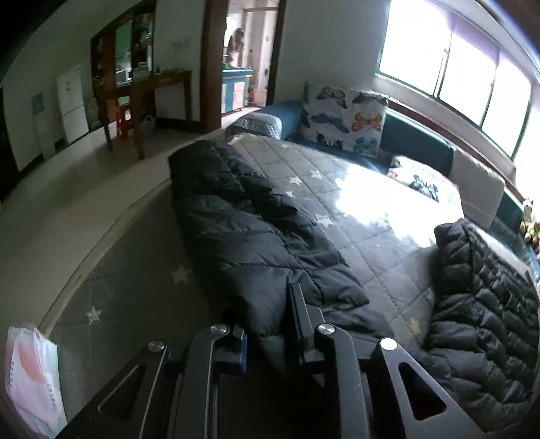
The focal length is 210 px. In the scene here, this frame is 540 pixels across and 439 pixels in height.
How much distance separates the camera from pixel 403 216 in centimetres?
34.6

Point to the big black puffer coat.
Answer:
(249, 230)

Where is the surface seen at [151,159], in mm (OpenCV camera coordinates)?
(-1312, -802, 1917)

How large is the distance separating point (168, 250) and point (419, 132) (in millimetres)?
1895

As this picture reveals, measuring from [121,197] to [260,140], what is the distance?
1.602 meters

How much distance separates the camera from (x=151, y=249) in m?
0.241

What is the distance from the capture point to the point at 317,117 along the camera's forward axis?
143.4 centimetres

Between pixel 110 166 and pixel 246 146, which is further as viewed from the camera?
pixel 110 166

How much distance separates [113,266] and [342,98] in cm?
172.2

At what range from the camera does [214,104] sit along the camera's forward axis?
87.20 inches

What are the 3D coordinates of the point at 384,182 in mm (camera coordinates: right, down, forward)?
(278, -122, 436)

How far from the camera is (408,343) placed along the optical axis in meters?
0.174

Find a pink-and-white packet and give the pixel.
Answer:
(30,381)

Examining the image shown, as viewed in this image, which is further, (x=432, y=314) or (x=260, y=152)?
(x=260, y=152)

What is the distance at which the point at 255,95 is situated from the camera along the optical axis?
3.367 m

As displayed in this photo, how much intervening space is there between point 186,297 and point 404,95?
8.633 feet

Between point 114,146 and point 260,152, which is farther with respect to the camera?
point 114,146

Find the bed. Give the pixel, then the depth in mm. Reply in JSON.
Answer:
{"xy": [337, 188], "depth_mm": 387}

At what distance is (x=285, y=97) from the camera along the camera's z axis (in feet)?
5.634

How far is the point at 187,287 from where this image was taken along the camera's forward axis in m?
0.208
